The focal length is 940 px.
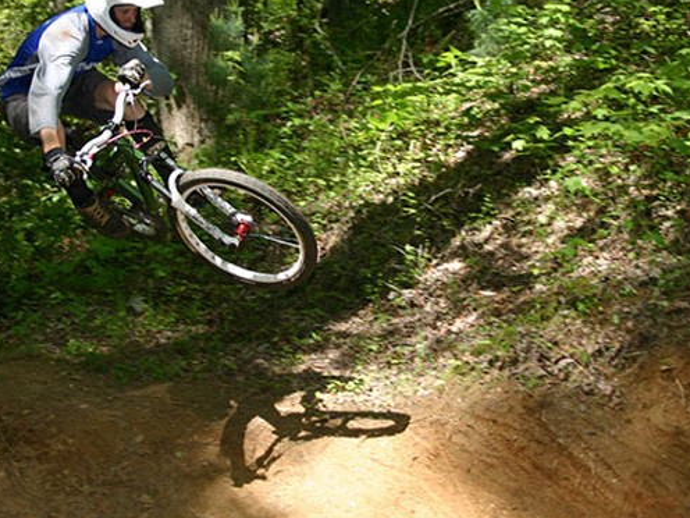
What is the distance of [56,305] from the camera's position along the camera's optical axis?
761 cm

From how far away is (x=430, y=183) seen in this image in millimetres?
8380

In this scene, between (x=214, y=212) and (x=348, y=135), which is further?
(x=348, y=135)

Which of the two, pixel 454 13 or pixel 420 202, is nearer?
pixel 420 202

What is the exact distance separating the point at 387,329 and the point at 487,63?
3172 millimetres

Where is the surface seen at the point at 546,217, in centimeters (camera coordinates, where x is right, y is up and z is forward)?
(160, 33, 756)

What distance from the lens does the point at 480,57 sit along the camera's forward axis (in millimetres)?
8967

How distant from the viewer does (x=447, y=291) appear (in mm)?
7200

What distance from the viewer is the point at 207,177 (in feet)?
18.3

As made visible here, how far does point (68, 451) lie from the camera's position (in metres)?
5.91

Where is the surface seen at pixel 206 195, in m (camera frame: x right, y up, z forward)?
(-0.84, 0.38, 5.69)

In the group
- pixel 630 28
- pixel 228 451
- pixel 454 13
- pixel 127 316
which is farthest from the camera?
pixel 454 13

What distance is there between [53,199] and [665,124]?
4.87 m

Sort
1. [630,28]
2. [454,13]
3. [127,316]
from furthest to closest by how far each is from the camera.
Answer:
[454,13]
[630,28]
[127,316]

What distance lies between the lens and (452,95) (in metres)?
9.06

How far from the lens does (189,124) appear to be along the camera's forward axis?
9094 millimetres

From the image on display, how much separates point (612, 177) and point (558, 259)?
3.23 ft

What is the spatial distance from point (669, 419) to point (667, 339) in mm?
591

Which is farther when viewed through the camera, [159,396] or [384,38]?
[384,38]

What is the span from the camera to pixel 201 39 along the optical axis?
28.9ft

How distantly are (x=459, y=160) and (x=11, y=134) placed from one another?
3845mm

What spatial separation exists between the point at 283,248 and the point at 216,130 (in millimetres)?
2081

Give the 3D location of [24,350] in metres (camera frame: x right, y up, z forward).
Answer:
(-2.40, -0.68, 7.00)
